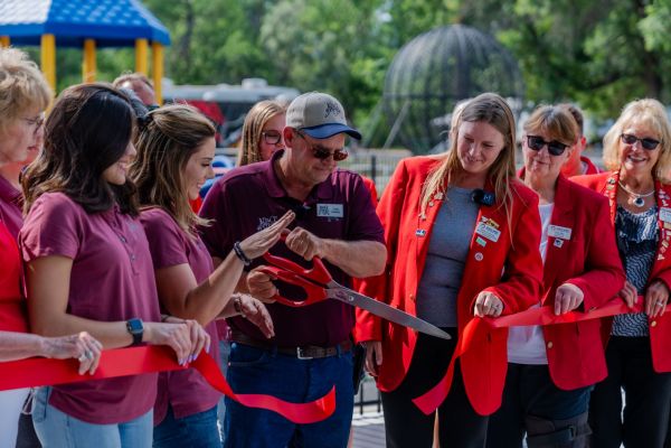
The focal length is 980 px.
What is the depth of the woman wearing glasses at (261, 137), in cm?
513.3
